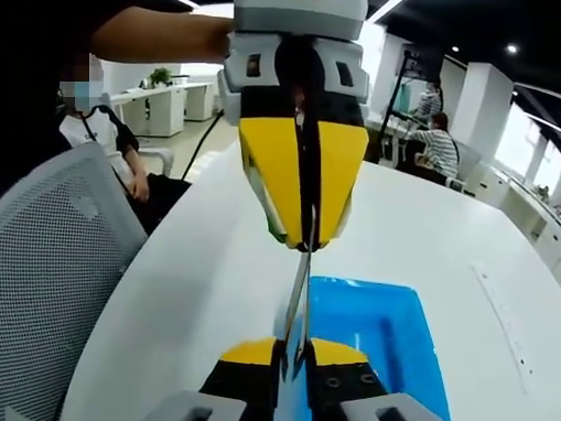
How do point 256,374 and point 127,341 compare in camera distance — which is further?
point 127,341

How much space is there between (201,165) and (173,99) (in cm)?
143.7

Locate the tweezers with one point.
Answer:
[297, 290]

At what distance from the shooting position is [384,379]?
0.166m

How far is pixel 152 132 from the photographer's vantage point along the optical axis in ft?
9.741

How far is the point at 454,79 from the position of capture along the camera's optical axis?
9.516ft

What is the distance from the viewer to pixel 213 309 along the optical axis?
22.0 centimetres

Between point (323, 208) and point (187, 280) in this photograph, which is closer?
point (323, 208)

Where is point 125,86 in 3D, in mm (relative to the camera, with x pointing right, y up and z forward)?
(-2481, 2039, 2703)

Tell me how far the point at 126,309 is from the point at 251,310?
142mm

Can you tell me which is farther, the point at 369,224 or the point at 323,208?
the point at 369,224

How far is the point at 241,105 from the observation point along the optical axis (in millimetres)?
86

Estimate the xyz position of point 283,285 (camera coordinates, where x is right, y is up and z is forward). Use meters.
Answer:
(0.003, -0.088, 0.261)

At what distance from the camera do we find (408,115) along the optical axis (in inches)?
59.45

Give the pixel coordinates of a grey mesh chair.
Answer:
[19, 285]

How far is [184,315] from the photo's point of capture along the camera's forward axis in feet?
0.676

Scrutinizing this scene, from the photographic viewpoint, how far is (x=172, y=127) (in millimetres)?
2958

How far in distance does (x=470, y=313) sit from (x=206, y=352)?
1.205 ft

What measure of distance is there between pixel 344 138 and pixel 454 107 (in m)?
4.801
